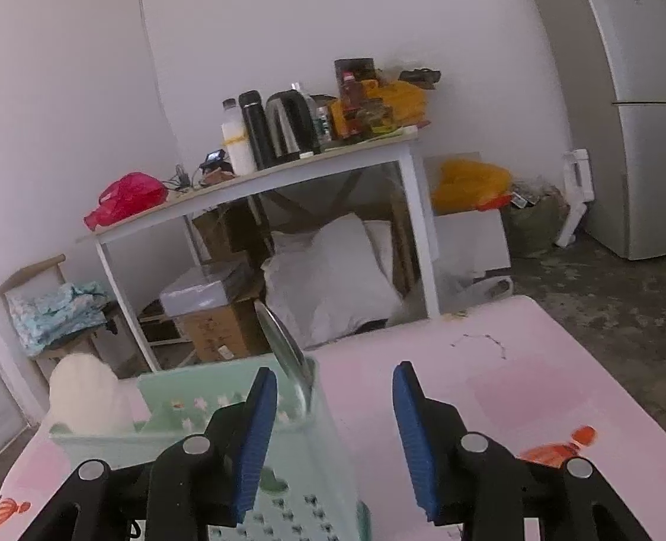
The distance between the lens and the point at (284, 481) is 16 cm.
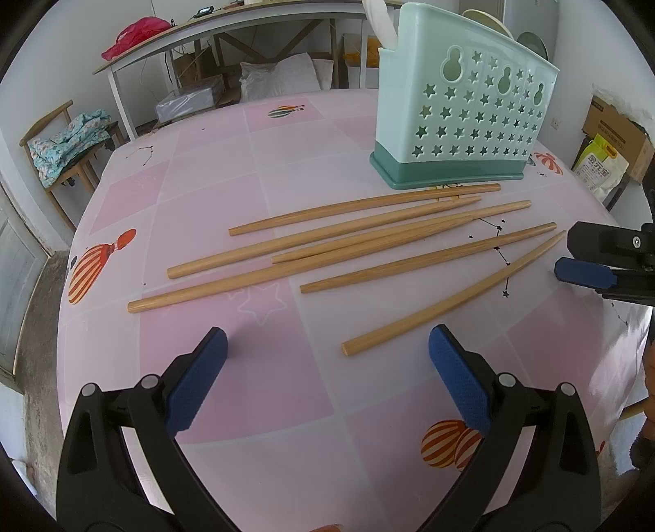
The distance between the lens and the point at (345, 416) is 9 cm.
